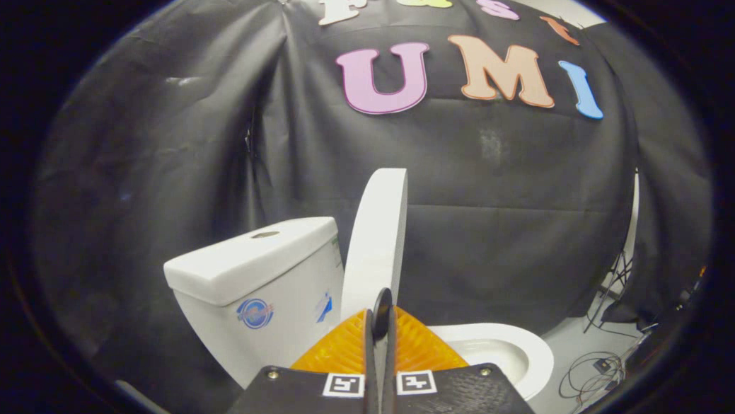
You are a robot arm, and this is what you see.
For this photo, is the tank at (253,271) or pixel (543,172) closer to the camera?
Answer: The tank at (253,271)
What's the camera depth reading for pixel (472,141)? Say it as you would aloud.
Answer: Sixty-one centimetres
please estimate depth for pixel (286,303)
Say it as you would aloud.
Answer: Twenty-five centimetres
how far away is pixel (202,309) from the camera in this shot
Say it as you would aloud.
Answer: Seventeen centimetres
Identify the one closer to the camera: pixel (340,139) or pixel (230,334).
Answer: Pixel (230,334)
